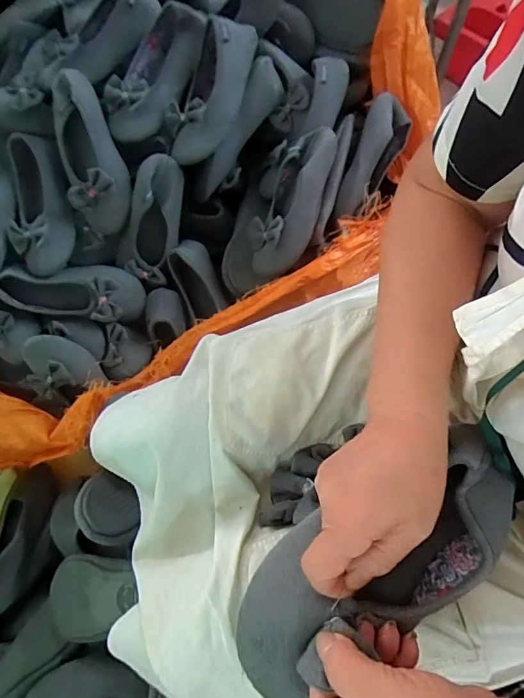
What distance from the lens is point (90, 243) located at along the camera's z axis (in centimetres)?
71.6

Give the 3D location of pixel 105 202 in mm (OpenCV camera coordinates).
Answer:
(-250, -235, 670)

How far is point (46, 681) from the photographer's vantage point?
49.3cm

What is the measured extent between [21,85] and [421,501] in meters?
0.843

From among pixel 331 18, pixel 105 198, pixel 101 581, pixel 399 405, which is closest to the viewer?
pixel 399 405

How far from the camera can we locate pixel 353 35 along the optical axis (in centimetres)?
81.4

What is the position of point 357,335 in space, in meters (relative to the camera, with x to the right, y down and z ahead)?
(0.088, -0.012, 0.389)

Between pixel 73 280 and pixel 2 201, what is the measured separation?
167 mm

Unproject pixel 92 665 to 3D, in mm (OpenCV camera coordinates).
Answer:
(-207, 388, 512)

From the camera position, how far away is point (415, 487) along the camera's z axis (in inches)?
10.05

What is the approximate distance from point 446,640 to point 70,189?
739 millimetres

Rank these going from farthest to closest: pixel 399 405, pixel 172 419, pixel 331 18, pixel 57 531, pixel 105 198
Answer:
pixel 331 18 → pixel 105 198 → pixel 57 531 → pixel 172 419 → pixel 399 405

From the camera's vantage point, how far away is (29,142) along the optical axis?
0.680 metres

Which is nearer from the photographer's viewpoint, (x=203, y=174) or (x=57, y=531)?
(x=57, y=531)

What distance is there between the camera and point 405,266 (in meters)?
0.322

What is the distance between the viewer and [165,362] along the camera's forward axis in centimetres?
62.9

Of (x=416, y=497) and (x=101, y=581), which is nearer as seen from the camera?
(x=416, y=497)

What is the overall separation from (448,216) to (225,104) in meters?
0.485

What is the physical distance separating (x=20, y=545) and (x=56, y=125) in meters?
0.678

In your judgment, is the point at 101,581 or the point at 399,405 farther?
the point at 101,581

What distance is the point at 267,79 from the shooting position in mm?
689

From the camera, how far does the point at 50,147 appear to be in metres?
0.704

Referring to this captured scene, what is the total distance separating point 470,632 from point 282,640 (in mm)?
144
